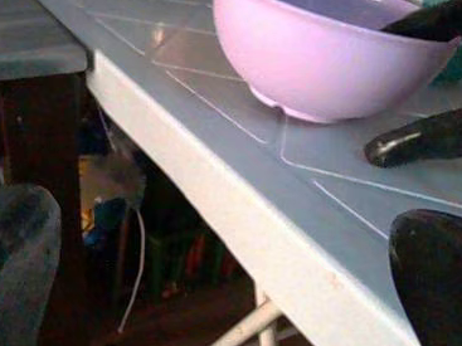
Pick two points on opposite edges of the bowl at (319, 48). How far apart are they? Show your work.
True size ≈ 12.1 cm
Endpoints: (214, 20), (432, 78)
Apparent size = √((432 - 214)² + (78 - 20)²) = 226 px
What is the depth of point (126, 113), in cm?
35.6
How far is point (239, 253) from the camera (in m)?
0.25
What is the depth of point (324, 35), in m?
0.23
